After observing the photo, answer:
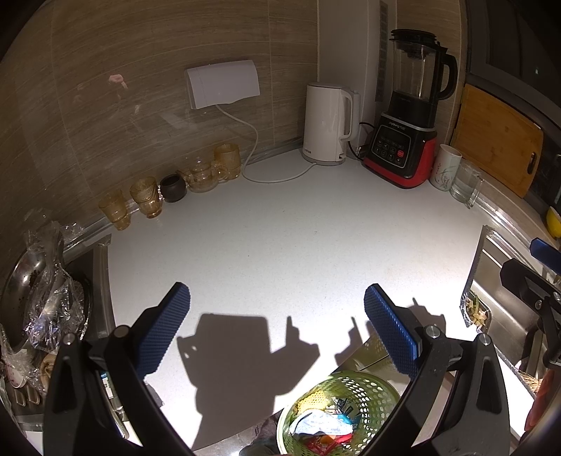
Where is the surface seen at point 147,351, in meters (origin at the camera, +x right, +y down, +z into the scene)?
(-0.049, 0.046, 0.061)

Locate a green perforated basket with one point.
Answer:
(372, 389)

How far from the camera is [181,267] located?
1.263 ft

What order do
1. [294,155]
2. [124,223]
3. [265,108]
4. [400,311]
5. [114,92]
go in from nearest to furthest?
[400,311] → [114,92] → [124,223] → [265,108] → [294,155]

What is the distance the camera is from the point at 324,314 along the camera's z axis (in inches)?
12.30

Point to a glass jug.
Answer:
[466, 186]

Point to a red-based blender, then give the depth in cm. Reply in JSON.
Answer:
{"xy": [407, 123], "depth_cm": 46.3}

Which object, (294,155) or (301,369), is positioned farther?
(294,155)

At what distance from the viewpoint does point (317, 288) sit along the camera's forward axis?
347 mm

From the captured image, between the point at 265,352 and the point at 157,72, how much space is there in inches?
24.35

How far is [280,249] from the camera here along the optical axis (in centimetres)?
41.2

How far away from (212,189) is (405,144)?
1.829ft

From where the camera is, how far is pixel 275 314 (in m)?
0.317

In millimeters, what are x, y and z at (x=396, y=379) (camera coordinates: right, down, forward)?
(175, 218, 221)

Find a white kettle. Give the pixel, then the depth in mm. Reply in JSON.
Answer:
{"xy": [328, 125], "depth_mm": 564}

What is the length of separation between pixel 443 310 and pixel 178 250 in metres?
0.532

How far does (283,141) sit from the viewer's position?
2.366 feet

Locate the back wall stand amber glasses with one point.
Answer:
(144, 200)

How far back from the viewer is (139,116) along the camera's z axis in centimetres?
39.5

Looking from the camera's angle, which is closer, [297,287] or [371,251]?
[297,287]

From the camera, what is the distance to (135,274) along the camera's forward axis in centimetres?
37.0

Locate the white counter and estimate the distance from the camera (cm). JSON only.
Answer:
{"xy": [281, 246], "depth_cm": 41.9}

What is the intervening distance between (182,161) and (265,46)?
423 mm
